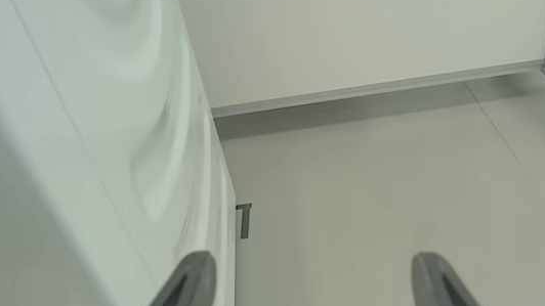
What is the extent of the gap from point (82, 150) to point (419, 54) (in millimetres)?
683

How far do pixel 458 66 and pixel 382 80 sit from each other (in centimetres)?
12.6

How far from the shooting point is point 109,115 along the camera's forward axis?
30.6 cm

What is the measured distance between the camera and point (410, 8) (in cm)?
79.1

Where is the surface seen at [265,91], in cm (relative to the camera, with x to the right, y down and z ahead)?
(-1.1, -10.1, 86.5)

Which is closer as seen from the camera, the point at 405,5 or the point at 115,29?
the point at 115,29

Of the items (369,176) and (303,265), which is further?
(369,176)

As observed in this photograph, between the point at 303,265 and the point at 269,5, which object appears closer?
the point at 303,265

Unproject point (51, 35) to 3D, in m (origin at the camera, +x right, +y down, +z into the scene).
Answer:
(-0.105, -0.056, 0.252)

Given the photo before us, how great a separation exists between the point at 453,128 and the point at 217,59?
15.76 inches

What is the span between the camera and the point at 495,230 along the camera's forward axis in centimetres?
62.8

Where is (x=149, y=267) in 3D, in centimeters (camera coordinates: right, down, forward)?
(-7.9, 7.4, 32.0)

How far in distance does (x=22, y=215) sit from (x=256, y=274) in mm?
436

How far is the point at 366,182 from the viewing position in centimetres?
75.2

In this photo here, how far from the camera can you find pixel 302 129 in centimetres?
90.7

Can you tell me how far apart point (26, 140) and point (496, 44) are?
0.790m

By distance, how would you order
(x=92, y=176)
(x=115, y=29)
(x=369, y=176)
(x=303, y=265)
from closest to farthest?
(x=92, y=176) → (x=115, y=29) → (x=303, y=265) → (x=369, y=176)

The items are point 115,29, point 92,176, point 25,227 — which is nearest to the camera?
point 25,227

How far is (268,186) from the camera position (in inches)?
30.81

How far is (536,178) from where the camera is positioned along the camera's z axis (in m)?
0.699

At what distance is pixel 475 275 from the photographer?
571 millimetres

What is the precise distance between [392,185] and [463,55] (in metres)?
0.266

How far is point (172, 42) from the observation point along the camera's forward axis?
51.0 cm
